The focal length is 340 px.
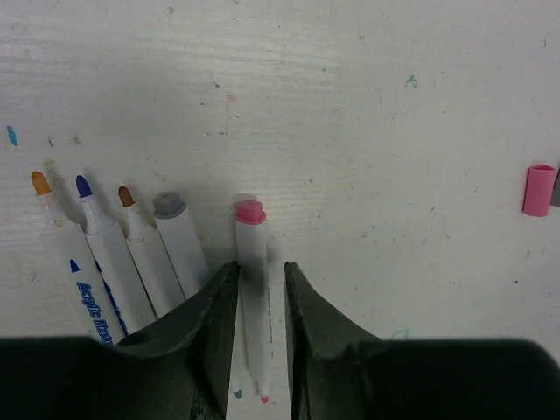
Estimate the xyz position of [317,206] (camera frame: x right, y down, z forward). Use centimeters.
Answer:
(1.5, -0.3, 16.0)

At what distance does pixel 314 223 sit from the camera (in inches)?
6.40

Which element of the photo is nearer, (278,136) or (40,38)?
(40,38)

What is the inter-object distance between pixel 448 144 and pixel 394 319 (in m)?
0.10

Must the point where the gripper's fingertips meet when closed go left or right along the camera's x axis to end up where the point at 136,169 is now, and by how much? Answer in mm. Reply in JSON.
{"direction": "left", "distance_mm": 48}

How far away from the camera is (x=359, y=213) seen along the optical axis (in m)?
0.17

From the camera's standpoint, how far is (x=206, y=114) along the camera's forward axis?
130mm

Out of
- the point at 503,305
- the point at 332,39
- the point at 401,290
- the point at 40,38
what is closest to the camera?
the point at 40,38

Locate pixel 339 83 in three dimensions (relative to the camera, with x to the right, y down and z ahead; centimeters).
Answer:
(2.3, -5.5, 14.5)

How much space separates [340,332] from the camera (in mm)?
77

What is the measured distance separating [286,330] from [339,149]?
92mm

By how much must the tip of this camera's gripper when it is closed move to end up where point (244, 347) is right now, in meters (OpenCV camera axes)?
(-0.012, 0.044, 0.023)

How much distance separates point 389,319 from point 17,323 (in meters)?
0.18

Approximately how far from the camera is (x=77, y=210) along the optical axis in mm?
122

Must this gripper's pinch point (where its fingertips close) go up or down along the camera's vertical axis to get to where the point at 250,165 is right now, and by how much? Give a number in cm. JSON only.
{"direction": "up", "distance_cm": 4.4}

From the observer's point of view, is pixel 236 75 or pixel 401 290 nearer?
pixel 236 75

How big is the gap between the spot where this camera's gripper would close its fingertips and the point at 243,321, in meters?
0.04

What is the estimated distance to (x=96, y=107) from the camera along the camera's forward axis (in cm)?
11.7

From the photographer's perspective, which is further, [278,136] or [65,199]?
[278,136]

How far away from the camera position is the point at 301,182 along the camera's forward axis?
0.15 m

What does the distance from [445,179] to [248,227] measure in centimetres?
11.2

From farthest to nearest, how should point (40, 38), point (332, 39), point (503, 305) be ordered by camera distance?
point (503, 305), point (332, 39), point (40, 38)

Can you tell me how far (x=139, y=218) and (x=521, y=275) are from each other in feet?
0.81

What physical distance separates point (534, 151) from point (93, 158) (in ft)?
0.76

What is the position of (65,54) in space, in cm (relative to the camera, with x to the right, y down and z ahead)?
(-7.1, -5.1, 10.9)

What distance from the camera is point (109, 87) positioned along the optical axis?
11.6 centimetres

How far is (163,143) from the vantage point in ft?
0.42
